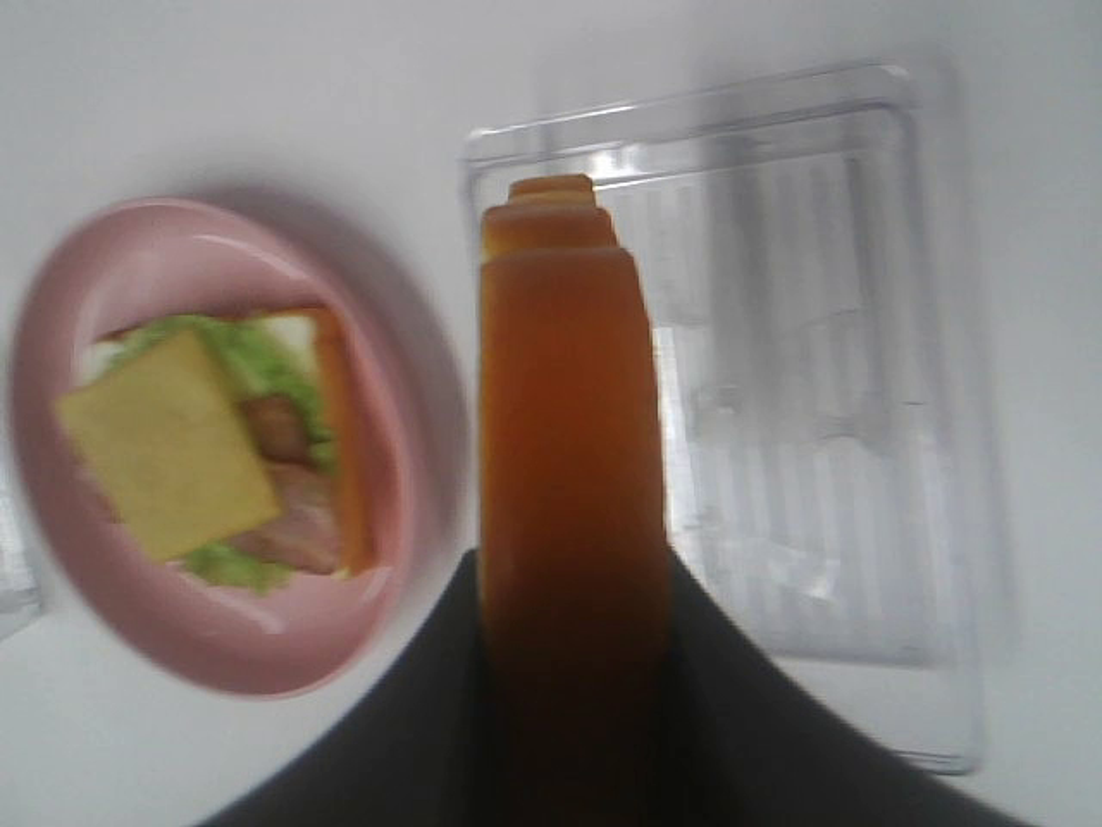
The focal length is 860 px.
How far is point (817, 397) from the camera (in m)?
0.290
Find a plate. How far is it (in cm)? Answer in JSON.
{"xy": [147, 259], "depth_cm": 36.9}
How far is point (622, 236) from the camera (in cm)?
30.6
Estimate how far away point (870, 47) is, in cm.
26.9
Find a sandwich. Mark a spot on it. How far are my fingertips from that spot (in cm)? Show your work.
Where the fingertips would meet: pixel (553, 606), depth ≈ 12.0 cm
Sandwich: pixel (216, 435), depth ≈ 33.9 cm
Ahead = object depth - fingertip depth = 33.9 - 12.0 = 21.9 cm
Right of the fingertips ≈ -13.2 cm
Down from the fingertips ≈ -1.1 cm
Straight-line distance = sqrt(ahead^2 + right^2 + down^2) = sqrt(21.9^2 + (-13.2)^2 + (-1.1)^2) = 25.6 cm
